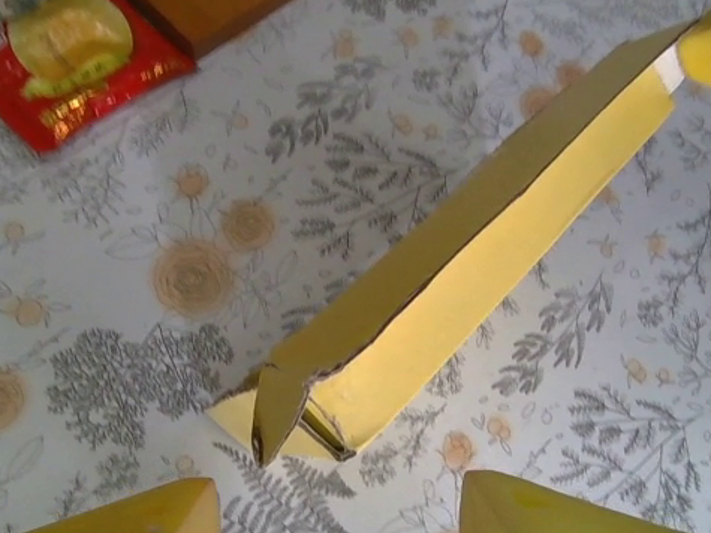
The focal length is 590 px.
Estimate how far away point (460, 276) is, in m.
0.169
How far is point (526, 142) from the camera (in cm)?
20.7
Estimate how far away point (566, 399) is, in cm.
32.5
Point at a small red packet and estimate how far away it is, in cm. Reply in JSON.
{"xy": [57, 68], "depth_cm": 30.1}
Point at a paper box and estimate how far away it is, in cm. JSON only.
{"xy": [333, 385], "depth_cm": 15.0}
